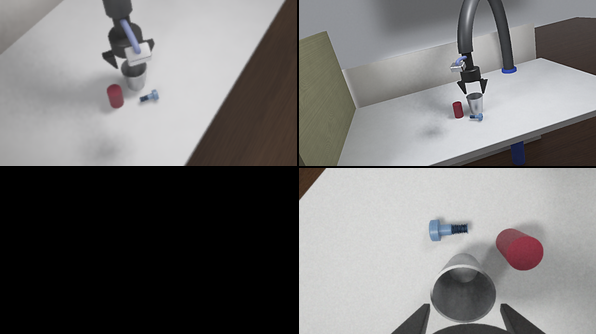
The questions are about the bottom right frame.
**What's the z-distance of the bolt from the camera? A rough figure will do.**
21 cm.

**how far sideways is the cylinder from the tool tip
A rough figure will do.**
6 cm right.

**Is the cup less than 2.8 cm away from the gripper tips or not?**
No.

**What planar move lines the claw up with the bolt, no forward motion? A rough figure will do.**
3 cm left / 7 cm up.

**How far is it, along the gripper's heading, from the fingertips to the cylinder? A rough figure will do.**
2 cm.

